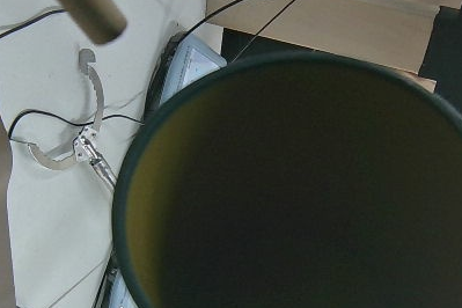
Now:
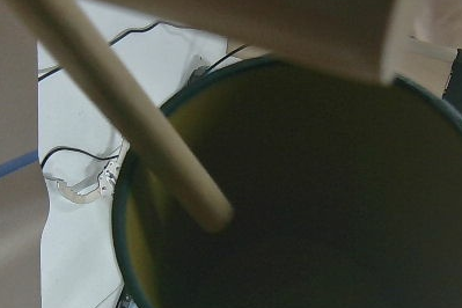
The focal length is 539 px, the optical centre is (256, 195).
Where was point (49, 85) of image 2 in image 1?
[11, 44]
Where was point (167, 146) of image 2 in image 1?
moved
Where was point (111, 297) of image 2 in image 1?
[96, 270]
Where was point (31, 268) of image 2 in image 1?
out of view
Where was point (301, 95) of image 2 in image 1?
moved
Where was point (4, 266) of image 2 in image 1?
out of view
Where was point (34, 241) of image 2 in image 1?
out of view
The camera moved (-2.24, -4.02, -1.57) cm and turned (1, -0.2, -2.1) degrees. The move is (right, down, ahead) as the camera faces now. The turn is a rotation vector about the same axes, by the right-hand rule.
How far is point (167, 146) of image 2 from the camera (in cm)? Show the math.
In image 1: it moved, so can't triangulate
Estimated depth ≈ 11.1 cm
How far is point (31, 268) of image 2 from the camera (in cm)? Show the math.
In image 1: out of view, so can't triangulate
Estimated depth ≈ 50.0 cm
